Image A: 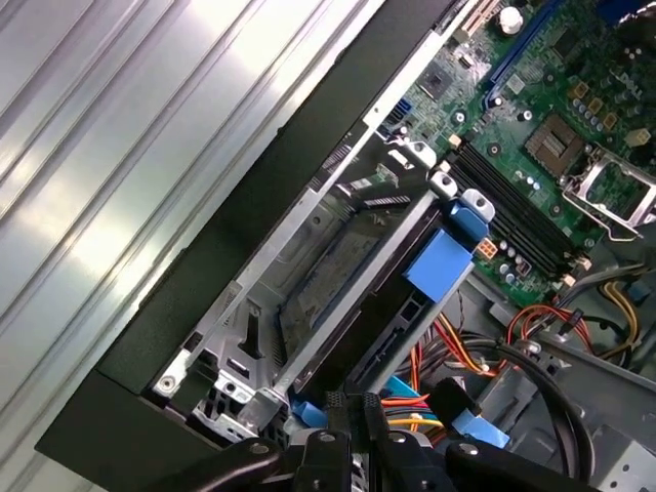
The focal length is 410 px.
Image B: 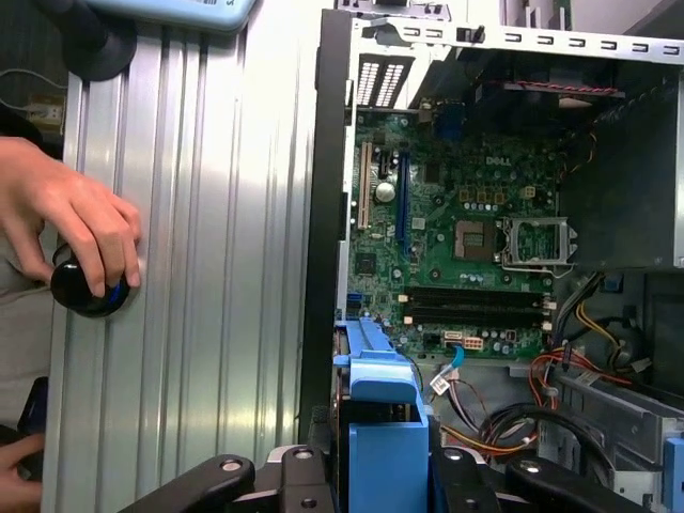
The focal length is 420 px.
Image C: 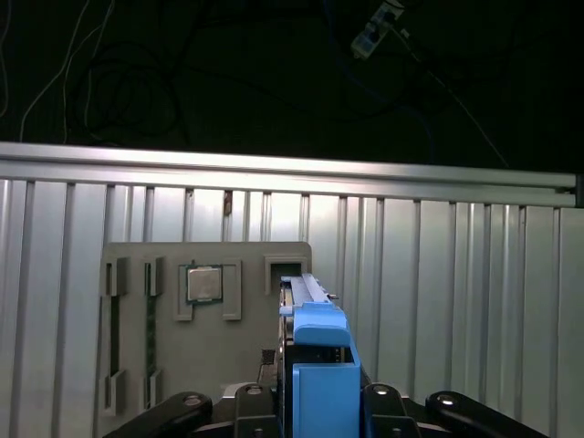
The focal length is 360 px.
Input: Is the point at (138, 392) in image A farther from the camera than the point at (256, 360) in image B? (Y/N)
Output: N
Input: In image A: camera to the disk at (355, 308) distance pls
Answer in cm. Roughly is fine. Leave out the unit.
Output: 17
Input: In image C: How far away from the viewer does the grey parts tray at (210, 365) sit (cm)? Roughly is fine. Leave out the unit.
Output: 35
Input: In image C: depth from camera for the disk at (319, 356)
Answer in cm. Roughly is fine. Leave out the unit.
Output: 12
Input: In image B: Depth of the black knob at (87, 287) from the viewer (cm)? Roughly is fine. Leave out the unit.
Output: 38
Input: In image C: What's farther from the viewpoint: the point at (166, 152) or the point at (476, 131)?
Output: point at (476, 131)
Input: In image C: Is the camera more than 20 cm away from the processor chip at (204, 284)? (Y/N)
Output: Y
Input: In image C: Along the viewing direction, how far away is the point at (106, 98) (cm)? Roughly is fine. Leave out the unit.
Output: 115
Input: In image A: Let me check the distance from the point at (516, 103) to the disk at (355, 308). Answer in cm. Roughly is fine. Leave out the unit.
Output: 25
